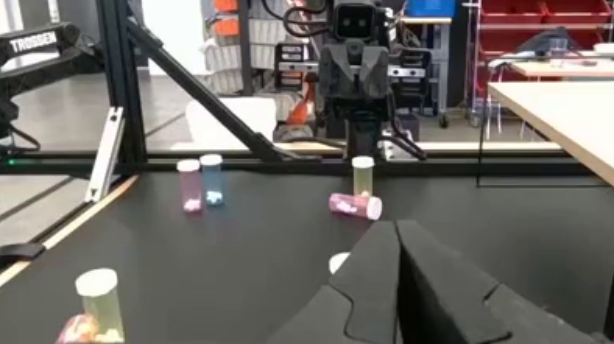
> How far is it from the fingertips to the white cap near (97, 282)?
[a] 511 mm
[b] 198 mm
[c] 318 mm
[c]
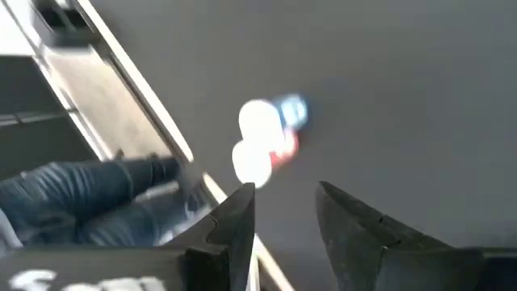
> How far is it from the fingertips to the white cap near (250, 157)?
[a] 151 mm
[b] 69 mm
[b]
